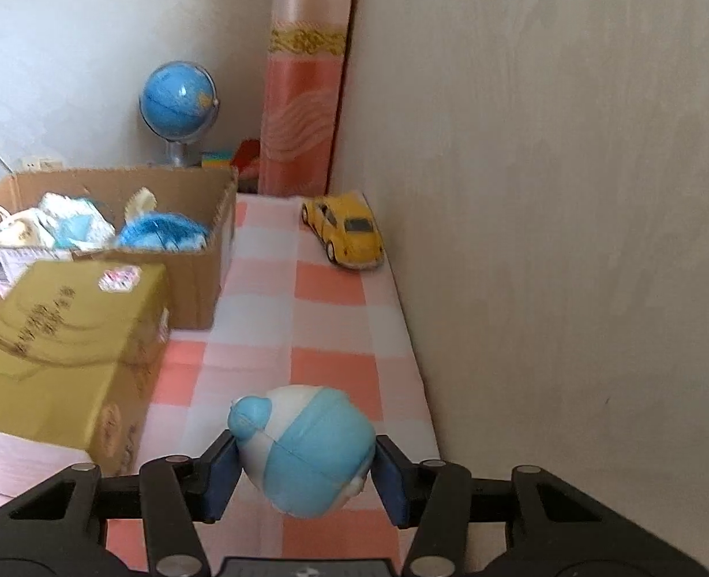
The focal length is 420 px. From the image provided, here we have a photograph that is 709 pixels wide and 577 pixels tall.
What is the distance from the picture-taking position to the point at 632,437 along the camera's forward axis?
10.5 cm

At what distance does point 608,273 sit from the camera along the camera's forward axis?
5.01 inches

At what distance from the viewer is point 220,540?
160mm

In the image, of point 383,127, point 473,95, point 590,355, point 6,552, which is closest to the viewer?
point 6,552

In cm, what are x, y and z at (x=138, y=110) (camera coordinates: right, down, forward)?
(-61.7, -55.1, 108.2)

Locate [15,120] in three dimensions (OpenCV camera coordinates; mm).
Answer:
(-1055, -594, 989)

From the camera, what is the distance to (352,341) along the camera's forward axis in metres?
0.292

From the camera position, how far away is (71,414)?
0.135 metres

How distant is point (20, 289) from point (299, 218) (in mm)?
292

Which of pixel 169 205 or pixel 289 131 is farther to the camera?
pixel 289 131

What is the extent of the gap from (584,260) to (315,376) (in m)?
0.172

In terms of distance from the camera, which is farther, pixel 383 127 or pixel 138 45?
pixel 138 45

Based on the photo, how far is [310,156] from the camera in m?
0.847

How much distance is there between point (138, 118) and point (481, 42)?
1.181m

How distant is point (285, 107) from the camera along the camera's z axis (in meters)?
0.771

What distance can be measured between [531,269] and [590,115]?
0.071 m

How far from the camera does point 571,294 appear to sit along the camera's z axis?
14.7 centimetres

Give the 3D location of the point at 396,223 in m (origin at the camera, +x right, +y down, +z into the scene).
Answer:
(0.038, -0.059, 0.388)

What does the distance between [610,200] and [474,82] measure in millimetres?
144

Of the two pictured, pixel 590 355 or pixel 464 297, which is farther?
pixel 464 297

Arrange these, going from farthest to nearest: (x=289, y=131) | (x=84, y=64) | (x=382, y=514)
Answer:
(x=84, y=64)
(x=289, y=131)
(x=382, y=514)

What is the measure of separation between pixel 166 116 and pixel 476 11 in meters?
0.925

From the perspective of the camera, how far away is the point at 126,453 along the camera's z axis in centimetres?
16.7
